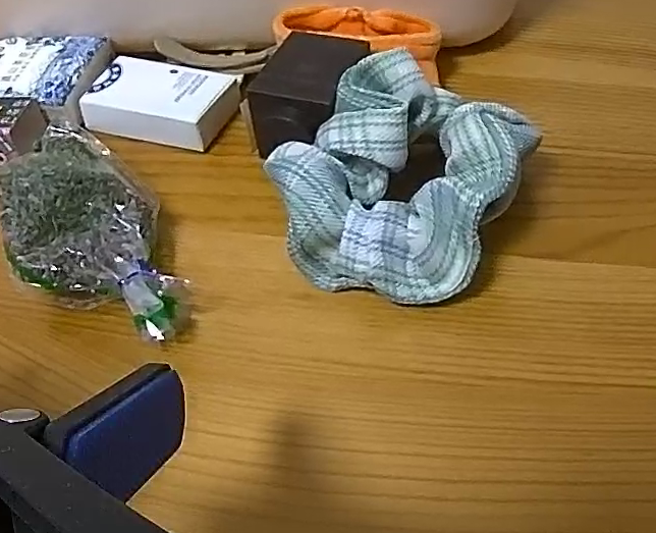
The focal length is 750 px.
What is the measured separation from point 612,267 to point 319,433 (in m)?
0.106

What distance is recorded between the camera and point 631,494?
0.182 meters

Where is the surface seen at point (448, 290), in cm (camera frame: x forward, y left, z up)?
(22.1, -3.5, -0.7)

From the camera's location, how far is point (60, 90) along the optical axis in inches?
11.50

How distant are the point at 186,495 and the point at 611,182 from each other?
0.575 feet

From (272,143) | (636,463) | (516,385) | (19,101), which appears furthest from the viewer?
(19,101)

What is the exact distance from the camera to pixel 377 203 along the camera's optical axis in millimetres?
230

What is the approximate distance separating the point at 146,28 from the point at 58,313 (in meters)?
0.135

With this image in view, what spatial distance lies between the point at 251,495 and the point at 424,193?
0.323 ft

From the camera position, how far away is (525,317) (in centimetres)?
22.3

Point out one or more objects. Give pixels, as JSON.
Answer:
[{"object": "green plaid scrunchie", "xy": [405, 184]}]

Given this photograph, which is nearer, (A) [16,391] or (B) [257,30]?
(A) [16,391]

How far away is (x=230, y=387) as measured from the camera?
0.219 metres

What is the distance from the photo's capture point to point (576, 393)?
0.670 feet

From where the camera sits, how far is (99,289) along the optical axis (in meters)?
0.235

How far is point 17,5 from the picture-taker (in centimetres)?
31.3

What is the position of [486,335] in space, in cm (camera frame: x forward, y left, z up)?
(22.1, -4.6, -2.1)
